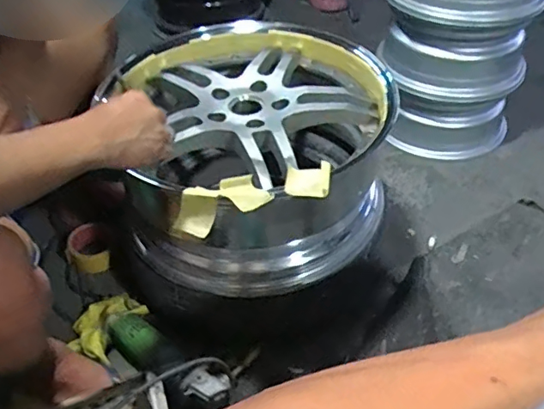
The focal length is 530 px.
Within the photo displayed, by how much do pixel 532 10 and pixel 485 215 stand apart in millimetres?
454

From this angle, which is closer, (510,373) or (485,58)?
(510,373)

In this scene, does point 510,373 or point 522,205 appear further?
point 522,205

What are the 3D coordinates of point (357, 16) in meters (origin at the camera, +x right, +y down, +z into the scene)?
(0.324, -0.712, 2.004)

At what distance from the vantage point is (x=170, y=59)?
3.358ft

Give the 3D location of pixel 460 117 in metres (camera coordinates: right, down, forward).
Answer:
(0.457, -0.211, 1.275)

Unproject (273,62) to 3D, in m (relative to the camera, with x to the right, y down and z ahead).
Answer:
(0.003, -0.264, 0.984)

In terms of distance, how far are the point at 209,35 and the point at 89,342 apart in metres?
0.59

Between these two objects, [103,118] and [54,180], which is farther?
[103,118]

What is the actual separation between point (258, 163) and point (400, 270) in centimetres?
43.7

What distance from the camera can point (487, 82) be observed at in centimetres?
124.5

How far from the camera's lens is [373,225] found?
0.92m

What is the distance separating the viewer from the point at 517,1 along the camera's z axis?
3.714 feet

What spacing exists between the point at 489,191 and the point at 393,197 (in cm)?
22.0

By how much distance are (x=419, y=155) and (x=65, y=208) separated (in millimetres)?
819

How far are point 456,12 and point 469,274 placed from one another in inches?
22.87

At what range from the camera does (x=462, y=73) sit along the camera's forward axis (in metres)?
1.25

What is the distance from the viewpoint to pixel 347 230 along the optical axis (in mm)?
886

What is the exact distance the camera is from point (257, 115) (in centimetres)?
87.0

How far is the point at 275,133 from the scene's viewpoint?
0.81 meters

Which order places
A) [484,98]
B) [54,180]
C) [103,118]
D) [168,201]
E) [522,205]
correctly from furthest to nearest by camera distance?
[484,98] → [522,205] → [168,201] → [103,118] → [54,180]

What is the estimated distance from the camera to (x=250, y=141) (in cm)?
79.4

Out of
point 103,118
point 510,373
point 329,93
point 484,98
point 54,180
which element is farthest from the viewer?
point 484,98
